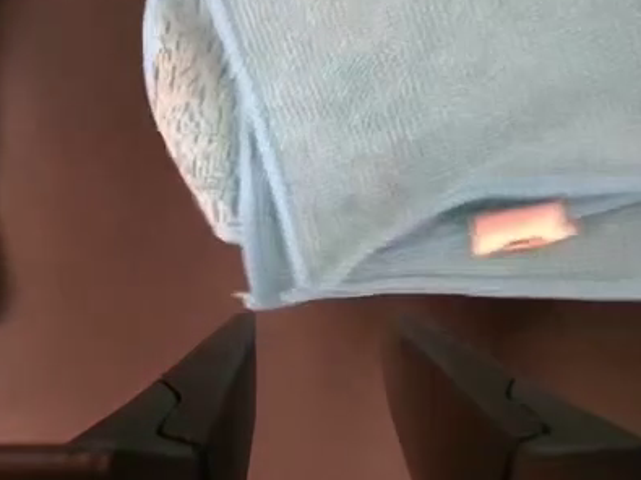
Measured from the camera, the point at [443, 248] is 15.1 centimetres away.
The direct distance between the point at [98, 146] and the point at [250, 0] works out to 8.0 centimetres.
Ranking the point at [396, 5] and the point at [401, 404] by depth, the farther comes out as the point at [396, 5].
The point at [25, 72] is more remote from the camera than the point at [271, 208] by 3.8 centimetres.
